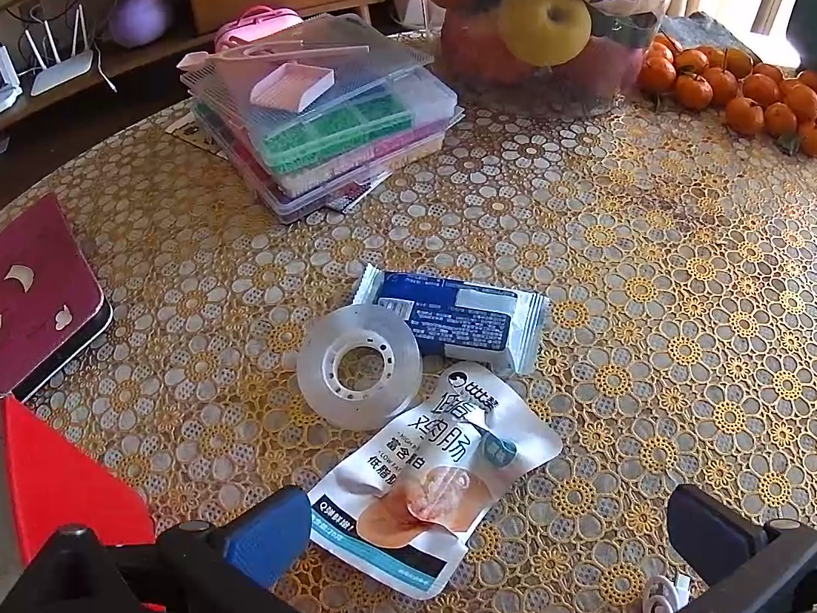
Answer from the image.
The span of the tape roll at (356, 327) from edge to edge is 6 centimeters.
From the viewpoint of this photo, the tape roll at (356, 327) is 26 centimeters away.
